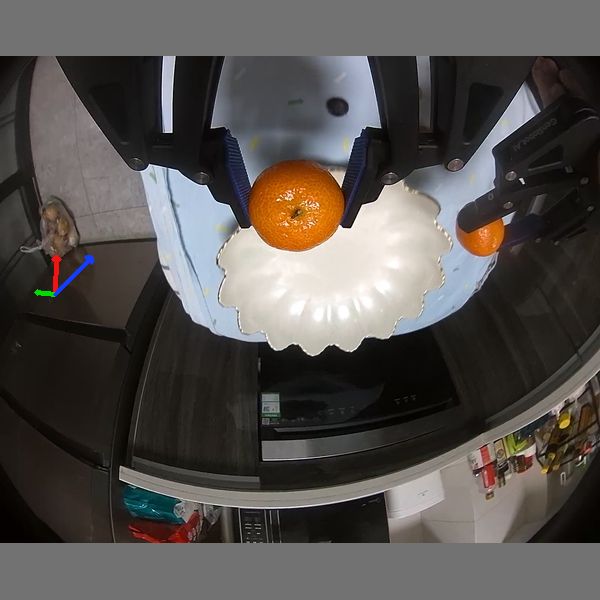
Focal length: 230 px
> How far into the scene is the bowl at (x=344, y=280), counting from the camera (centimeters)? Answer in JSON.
{"value_cm": 33.8}
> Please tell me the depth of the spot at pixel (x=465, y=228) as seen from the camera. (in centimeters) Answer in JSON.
{"value_cm": 12.8}
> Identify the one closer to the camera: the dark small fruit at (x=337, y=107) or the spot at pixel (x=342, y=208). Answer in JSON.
{"value": "spot at pixel (x=342, y=208)"}
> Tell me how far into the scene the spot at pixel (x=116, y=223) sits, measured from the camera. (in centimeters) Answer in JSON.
{"value_cm": 70.5}
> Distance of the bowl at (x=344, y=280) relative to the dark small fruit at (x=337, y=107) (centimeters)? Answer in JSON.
{"value_cm": 23.6}
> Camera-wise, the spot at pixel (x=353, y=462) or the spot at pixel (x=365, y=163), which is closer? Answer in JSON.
{"value": "spot at pixel (x=365, y=163)"}
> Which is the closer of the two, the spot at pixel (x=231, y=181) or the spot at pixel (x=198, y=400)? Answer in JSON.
{"value": "spot at pixel (x=231, y=181)"}
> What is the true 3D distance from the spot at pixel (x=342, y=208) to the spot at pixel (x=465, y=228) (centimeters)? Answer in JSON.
{"value_cm": 10.3}
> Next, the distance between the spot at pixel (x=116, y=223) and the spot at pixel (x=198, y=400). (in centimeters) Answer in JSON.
{"value_cm": 75.7}
